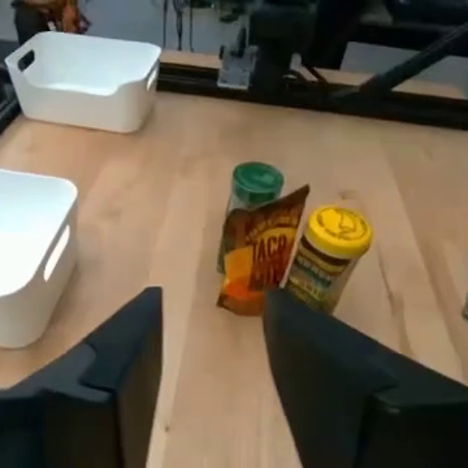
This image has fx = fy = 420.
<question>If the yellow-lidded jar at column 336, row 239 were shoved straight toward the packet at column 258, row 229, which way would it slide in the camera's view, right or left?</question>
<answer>left</answer>
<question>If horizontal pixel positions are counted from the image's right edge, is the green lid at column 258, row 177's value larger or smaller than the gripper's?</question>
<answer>smaller</answer>
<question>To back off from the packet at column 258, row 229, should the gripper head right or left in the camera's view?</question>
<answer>left</answer>
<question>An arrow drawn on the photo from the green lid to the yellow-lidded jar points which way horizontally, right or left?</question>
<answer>right</answer>
